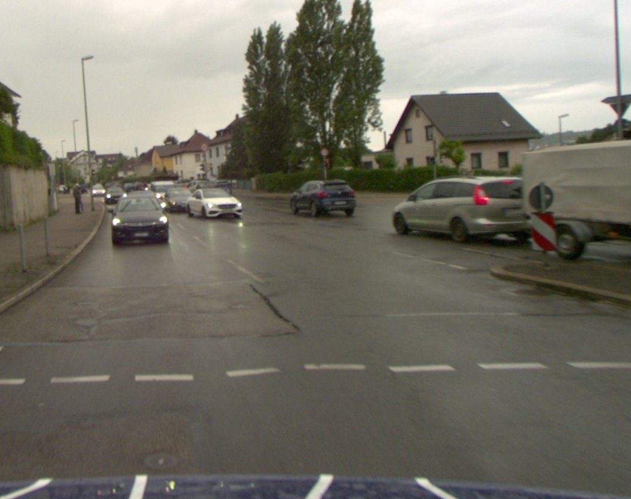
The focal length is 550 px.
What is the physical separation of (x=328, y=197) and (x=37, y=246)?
42.2ft

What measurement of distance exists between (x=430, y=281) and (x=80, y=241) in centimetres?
1169

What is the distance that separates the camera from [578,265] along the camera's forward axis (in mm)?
11840

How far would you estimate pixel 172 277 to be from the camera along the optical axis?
1044cm

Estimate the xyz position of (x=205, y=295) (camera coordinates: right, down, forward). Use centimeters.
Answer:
(-176, 73, 858)

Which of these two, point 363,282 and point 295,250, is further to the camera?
point 295,250

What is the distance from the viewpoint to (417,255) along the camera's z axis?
13237 millimetres

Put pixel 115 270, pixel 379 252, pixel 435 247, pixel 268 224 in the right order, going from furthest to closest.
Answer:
pixel 268 224 > pixel 435 247 > pixel 379 252 > pixel 115 270

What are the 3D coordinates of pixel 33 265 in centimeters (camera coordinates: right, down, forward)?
(-620, 44, 1106)

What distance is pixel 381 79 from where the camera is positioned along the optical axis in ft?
151

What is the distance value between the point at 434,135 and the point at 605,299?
49.2m

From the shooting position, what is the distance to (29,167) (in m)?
21.9

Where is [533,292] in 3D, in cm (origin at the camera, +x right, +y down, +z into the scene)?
(286, 56, 928)

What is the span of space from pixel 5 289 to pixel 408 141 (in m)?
54.1

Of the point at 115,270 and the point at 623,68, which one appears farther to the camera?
the point at 623,68

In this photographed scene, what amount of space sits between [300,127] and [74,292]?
3914cm

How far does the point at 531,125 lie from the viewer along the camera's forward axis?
57006 millimetres

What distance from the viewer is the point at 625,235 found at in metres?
10.9

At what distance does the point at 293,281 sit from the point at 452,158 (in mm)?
46499

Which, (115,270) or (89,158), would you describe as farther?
(89,158)

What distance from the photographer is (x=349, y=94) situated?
1880 inches

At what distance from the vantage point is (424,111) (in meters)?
56.5

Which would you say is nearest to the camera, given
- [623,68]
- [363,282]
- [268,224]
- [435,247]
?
[363,282]
